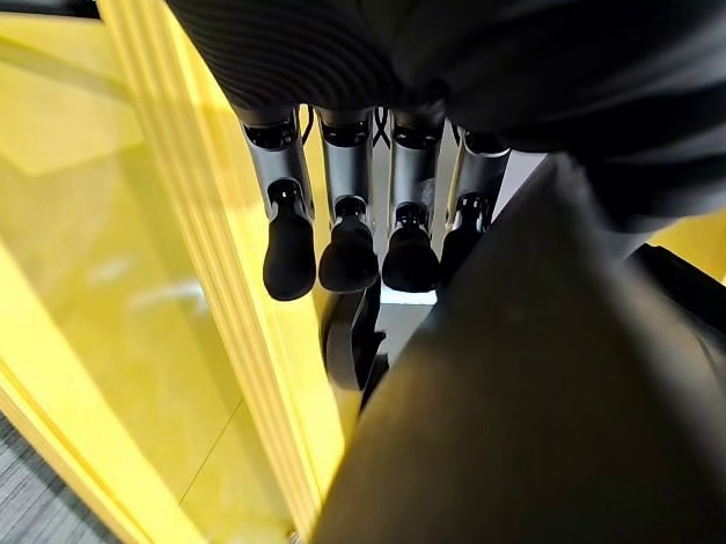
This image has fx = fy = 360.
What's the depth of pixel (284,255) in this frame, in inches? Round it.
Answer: Depth: 4 in.
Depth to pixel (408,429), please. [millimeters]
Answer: Depth: 68 mm.
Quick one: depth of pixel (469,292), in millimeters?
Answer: Roughly 81 mm from the viewpoint.
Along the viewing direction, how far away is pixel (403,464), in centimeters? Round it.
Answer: It's roughly 6 cm from the lens.
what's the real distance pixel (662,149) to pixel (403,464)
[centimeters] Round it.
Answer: It's about 7 cm.
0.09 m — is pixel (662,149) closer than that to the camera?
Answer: yes
